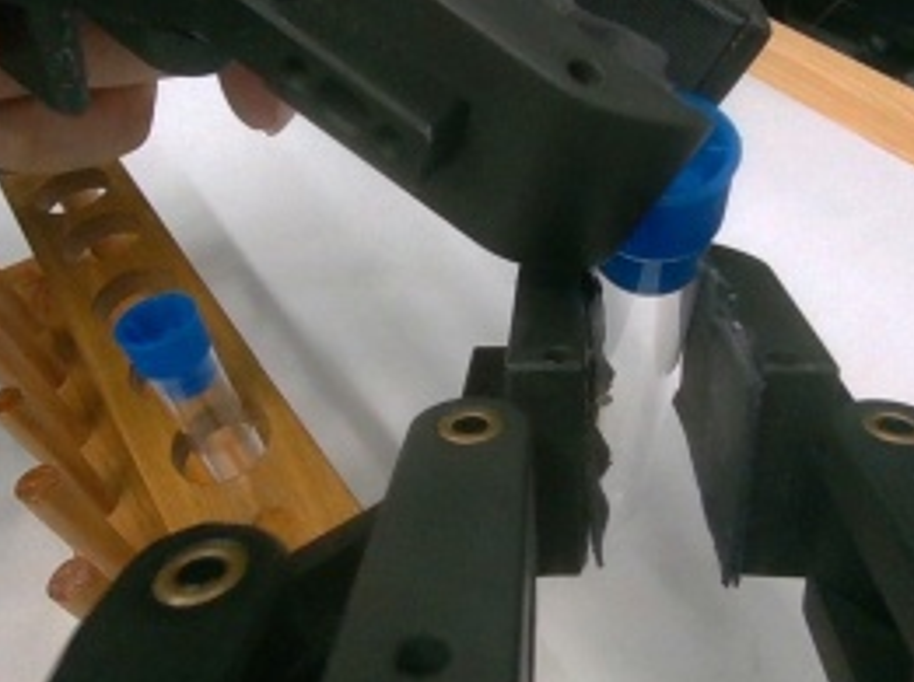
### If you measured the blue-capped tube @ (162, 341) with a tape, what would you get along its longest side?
0.045 m

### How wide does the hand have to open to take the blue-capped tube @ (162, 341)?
0.014 m

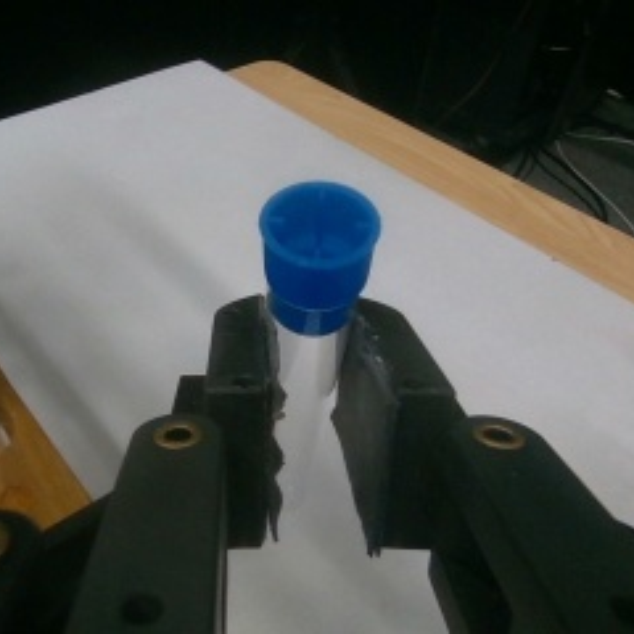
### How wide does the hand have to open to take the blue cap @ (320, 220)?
0.012 m

